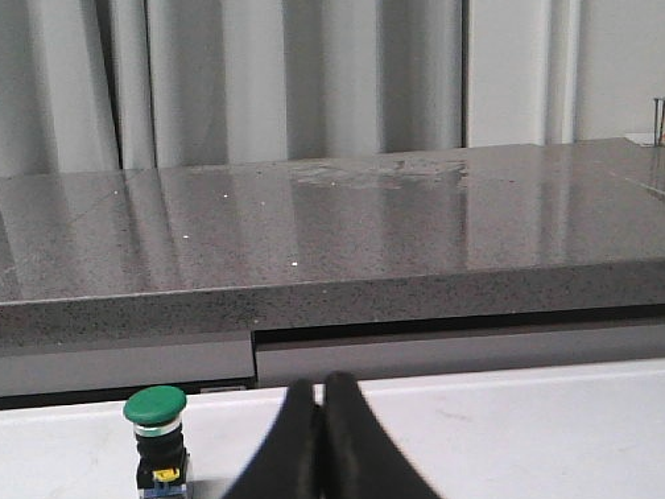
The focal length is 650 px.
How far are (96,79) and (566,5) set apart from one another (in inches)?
30.21

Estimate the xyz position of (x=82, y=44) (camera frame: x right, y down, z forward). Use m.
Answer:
(-0.400, -0.328, 1.037)

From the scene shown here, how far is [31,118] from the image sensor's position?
1102mm

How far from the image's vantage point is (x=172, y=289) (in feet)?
1.733

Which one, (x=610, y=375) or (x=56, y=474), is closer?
(x=56, y=474)

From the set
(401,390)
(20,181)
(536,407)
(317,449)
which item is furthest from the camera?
(20,181)

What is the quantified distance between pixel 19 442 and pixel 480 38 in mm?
896

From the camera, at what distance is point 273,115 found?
1.103 meters

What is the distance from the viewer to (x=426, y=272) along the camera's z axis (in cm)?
53.9

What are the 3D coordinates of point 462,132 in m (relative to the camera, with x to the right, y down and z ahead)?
(0.224, -0.202, 1.131)

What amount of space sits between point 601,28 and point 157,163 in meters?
0.765

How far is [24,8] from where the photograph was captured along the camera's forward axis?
1.050 meters

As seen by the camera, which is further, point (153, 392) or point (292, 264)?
point (292, 264)

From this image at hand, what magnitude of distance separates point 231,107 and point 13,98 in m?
0.360

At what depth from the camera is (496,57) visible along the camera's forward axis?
1.081 metres

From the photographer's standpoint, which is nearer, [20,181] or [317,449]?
[317,449]

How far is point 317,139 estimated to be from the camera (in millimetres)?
1150

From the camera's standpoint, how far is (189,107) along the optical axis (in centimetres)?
110.2

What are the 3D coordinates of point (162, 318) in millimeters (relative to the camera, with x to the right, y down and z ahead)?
(-139, 57, 528)

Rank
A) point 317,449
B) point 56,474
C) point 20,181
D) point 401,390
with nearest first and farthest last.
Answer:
1. point 317,449
2. point 56,474
3. point 401,390
4. point 20,181

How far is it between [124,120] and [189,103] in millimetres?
111

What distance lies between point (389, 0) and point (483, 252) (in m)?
0.625

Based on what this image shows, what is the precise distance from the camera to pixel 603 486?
1.389 feet
